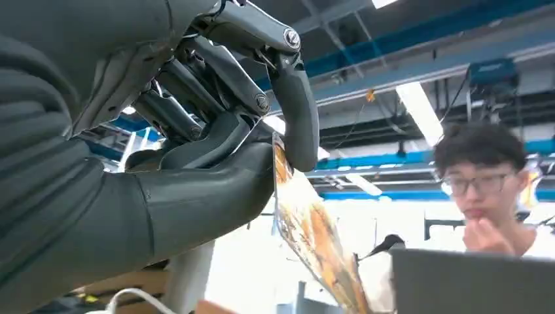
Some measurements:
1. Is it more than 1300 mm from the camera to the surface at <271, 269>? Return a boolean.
false
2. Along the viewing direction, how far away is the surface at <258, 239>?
629 mm
